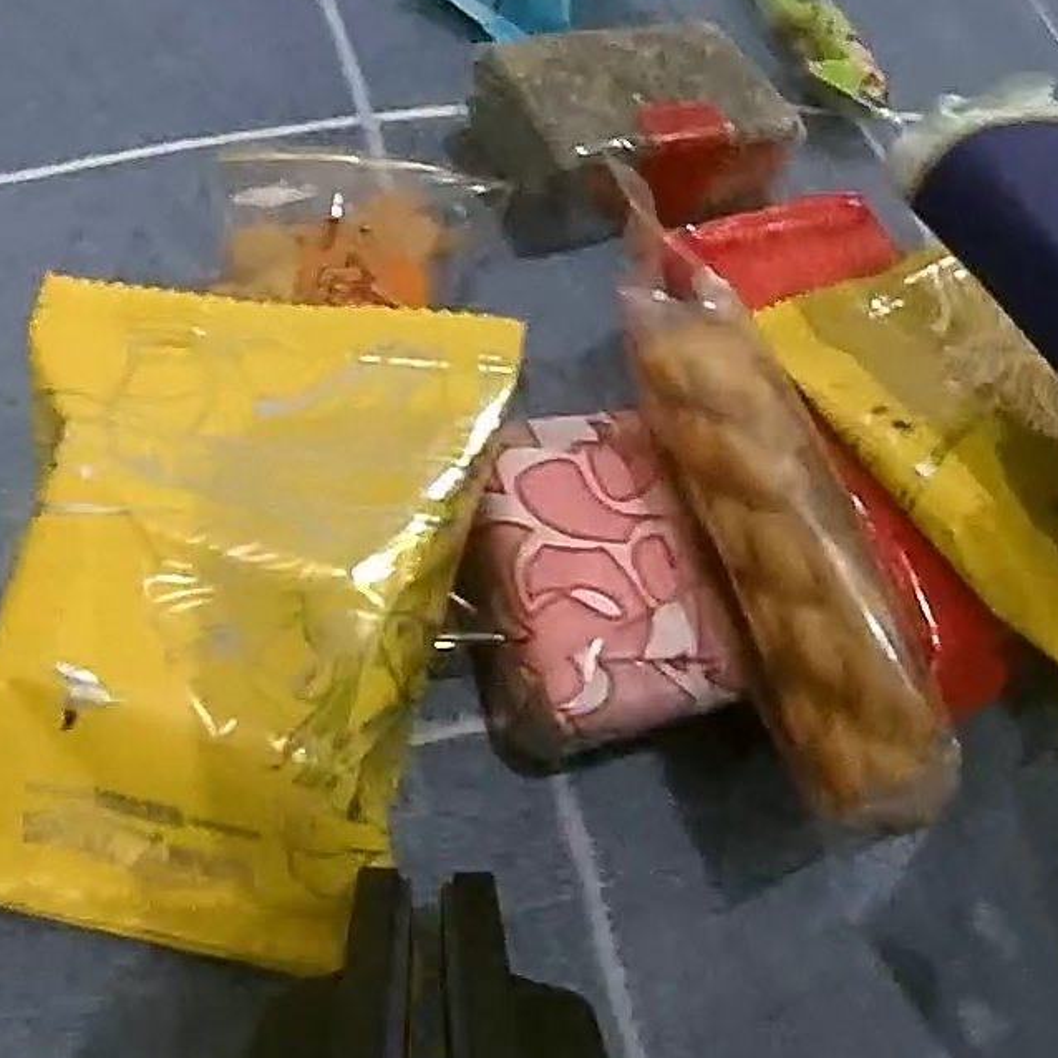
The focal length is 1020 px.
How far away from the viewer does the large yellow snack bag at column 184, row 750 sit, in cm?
I'd say 12.3 centimetres.
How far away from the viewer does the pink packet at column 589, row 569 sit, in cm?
I'd say 13.8 centimetres.
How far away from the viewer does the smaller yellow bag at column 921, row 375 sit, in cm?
I'd say 15.9 centimetres.
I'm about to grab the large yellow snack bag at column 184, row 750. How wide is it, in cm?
5.6 centimetres or so.
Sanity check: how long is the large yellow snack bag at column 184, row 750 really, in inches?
close to 3.6 inches
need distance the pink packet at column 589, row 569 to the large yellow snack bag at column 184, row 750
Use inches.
About 2.3 inches apart.
